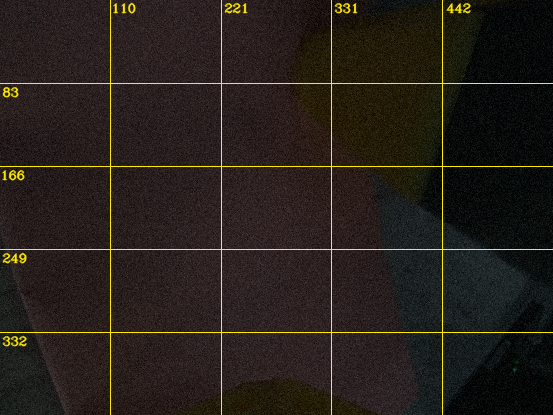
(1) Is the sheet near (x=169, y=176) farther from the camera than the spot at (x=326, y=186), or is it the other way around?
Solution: The spot at (x=326, y=186) is further away.
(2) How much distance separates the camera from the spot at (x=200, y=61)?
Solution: The spot at (x=200, y=61) sits about 3.6 inches away.
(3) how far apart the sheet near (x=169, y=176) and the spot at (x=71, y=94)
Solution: approx 1.0 inches
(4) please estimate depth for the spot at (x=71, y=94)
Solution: Somewhere near 2.9 inches.
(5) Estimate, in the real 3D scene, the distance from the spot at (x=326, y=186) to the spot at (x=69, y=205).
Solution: About 2.9 inches apart.
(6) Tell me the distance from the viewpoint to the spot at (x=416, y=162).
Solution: Close to 3.6 inches.
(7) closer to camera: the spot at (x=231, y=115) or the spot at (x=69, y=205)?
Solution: The spot at (x=69, y=205) is in front.
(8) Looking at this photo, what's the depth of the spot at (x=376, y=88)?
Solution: Estimated at 3.7 inches.
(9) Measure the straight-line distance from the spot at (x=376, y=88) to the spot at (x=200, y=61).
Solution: Approximately 1.3 inches.
